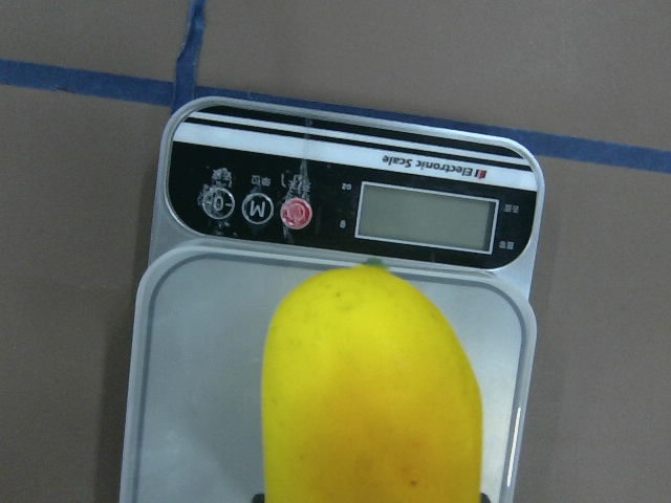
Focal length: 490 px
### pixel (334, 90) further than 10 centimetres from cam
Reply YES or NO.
YES.

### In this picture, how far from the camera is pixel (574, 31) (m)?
It's about 0.208 metres away.

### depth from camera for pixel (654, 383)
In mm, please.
Looks like 224 millimetres.

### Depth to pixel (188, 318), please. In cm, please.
Estimated at 17.6 centimetres.

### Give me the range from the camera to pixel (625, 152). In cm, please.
Its depth is about 21.4 centimetres.

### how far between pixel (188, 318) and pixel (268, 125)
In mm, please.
I'd say 77 millimetres.

